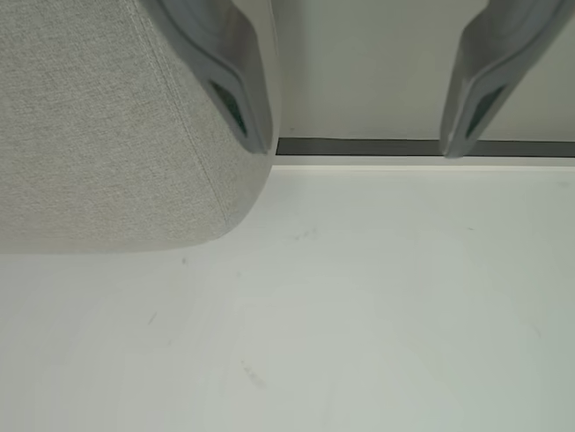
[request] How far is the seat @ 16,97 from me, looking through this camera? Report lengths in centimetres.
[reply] 27.2
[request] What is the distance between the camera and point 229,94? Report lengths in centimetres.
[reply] 9.0
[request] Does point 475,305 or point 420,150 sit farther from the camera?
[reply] point 420,150
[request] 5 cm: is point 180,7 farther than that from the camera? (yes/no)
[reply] Yes.
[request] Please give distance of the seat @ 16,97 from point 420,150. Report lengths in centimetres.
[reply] 68.4
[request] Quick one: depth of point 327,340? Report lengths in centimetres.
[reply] 66.4
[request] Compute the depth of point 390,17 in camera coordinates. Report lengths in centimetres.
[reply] 58.8
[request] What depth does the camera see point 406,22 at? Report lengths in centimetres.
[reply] 59.3
